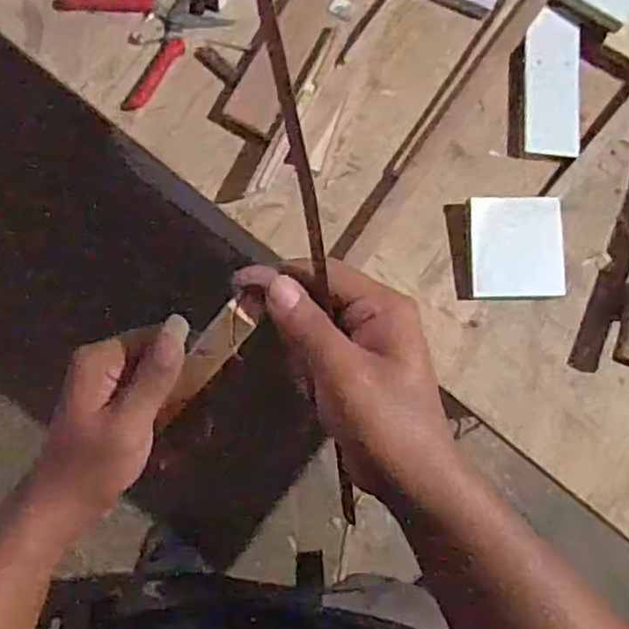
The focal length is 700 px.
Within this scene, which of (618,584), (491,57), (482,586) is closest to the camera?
(482,586)

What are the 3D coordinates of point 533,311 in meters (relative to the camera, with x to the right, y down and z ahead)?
(0.234, -0.002, 0.785)

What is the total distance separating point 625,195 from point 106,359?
2.169ft

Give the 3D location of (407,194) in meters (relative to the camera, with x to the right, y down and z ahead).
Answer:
(0.099, -0.130, 0.788)

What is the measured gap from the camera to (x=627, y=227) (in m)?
0.82

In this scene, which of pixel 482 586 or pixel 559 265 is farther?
pixel 559 265

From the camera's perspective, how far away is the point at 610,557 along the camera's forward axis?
74.8 centimetres

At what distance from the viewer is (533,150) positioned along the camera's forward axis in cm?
82.4

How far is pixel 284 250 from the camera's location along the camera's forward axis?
77.9cm

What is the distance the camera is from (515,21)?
84.1 centimetres

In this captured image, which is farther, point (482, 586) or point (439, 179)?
point (439, 179)

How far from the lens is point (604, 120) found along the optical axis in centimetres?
83.9

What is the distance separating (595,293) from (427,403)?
1.694ft

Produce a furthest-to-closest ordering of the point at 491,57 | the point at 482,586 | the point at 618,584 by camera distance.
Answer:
the point at 491,57, the point at 618,584, the point at 482,586

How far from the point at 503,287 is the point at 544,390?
0.392 feet

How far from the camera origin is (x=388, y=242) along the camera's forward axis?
0.77 meters

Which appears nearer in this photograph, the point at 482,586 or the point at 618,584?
the point at 482,586

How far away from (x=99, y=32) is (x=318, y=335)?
23.83 inches

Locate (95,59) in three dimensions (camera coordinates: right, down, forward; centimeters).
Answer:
(-24.7, -28.5, 78.0)

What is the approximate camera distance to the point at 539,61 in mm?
830

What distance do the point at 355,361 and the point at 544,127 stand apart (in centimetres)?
58.8

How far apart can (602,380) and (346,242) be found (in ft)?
1.03

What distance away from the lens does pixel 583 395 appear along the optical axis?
0.78 metres
